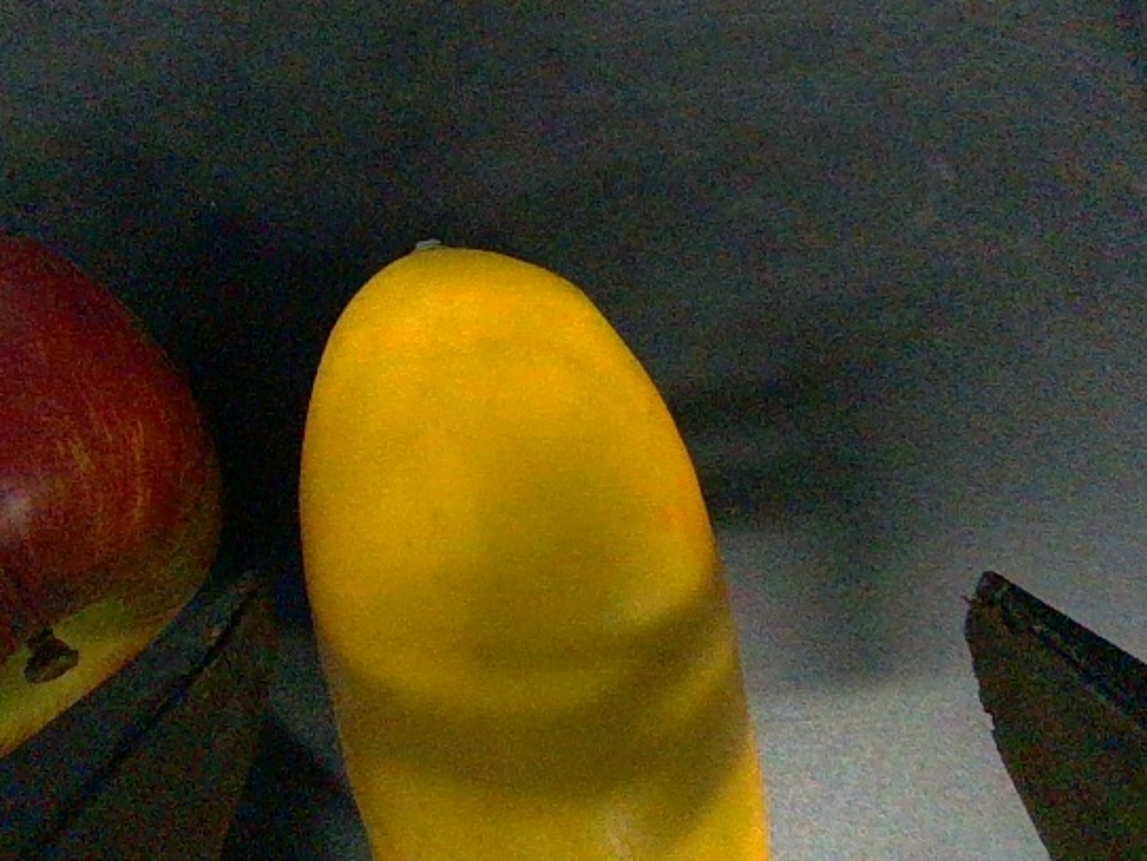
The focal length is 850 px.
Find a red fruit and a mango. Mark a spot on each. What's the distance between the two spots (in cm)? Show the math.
Red fruit: pixel (3, 502), depth ≈ 9.3 cm
Mango: pixel (492, 502), depth ≈ 9.5 cm
Difference across the image ≈ 5.4 cm
Depth difference = 9.5 - 9.3 = 0.2 cm
Distance = sqrt(difference across the image^2 + depth difference^2) = sqrt(5.4^2 + 0.2^2) = 5.4 cm
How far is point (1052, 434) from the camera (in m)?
0.146
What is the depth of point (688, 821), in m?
0.094
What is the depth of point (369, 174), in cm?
15.3
